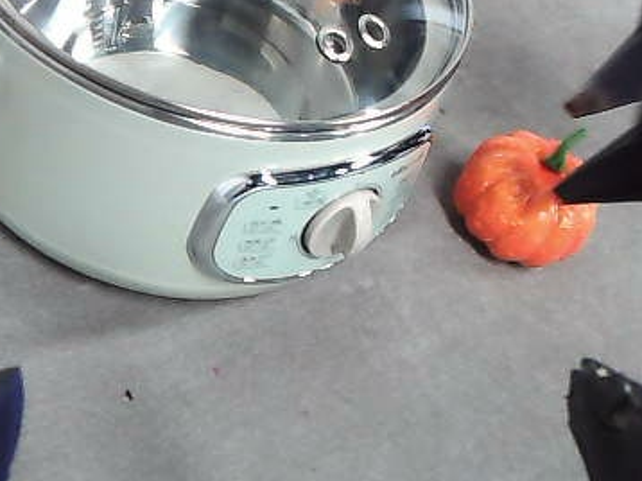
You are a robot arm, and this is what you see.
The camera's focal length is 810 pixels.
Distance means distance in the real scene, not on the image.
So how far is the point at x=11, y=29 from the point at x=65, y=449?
174 mm.

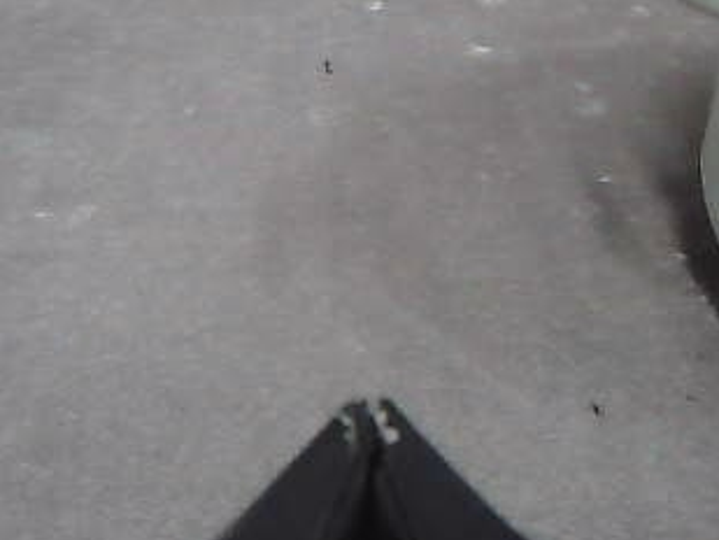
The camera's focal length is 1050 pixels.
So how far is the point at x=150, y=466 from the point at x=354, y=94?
241 mm.

